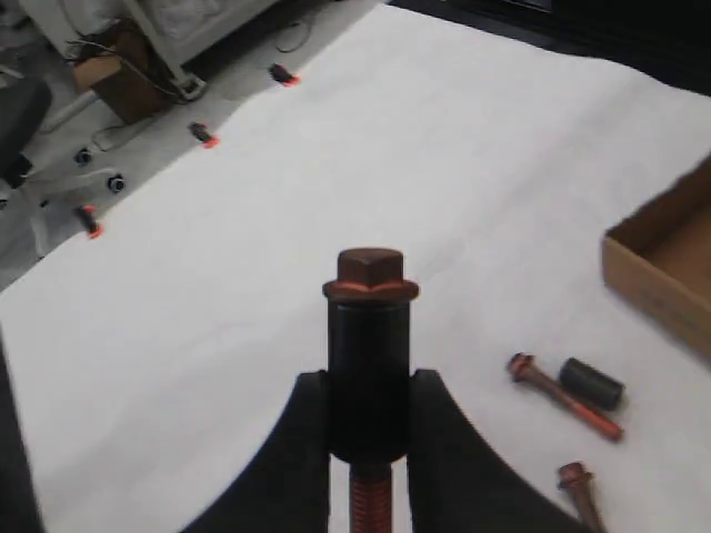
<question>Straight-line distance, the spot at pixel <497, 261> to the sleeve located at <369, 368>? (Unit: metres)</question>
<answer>0.321 m</answer>
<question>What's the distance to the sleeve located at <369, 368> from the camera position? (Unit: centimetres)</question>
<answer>10.8 cm</answer>
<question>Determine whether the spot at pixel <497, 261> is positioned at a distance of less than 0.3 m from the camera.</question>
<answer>no</answer>
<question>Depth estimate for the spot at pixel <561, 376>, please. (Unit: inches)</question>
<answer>13.1 in</answer>
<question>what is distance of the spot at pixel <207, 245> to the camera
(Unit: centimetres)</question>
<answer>54.6 cm</answer>
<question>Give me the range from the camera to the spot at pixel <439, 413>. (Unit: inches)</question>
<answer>3.7 in</answer>
